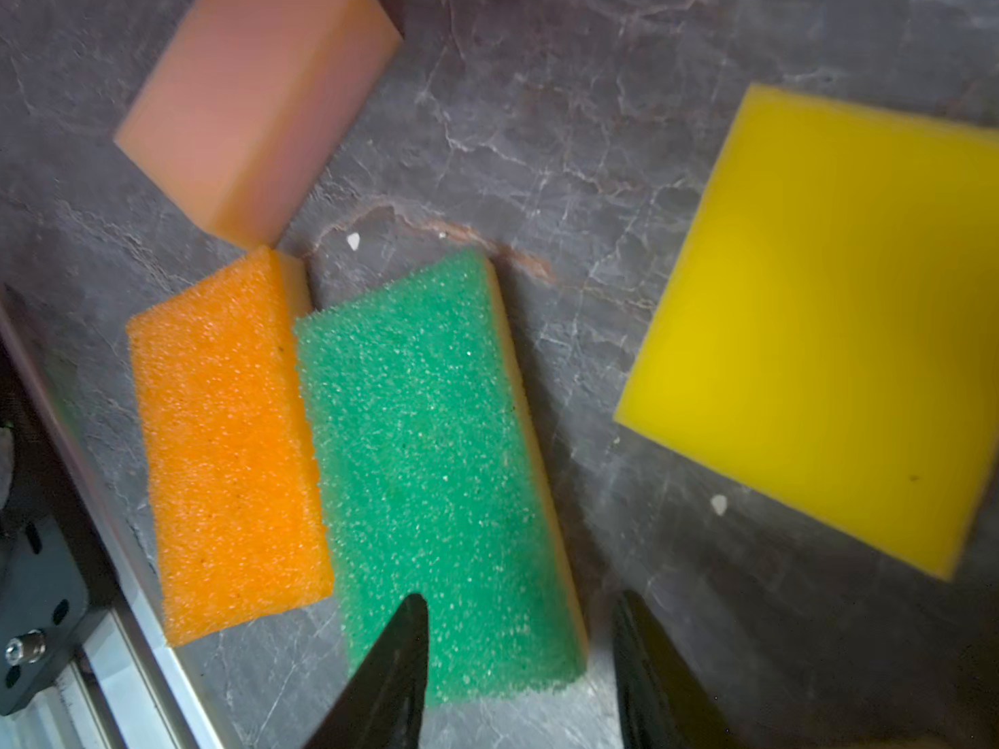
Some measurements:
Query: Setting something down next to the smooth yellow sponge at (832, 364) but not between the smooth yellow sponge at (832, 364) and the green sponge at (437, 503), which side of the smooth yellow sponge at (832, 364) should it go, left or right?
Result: Right.
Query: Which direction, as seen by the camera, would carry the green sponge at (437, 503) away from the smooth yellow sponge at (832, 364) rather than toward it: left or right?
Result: Left.
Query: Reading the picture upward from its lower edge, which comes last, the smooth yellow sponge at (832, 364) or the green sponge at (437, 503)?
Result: The smooth yellow sponge.
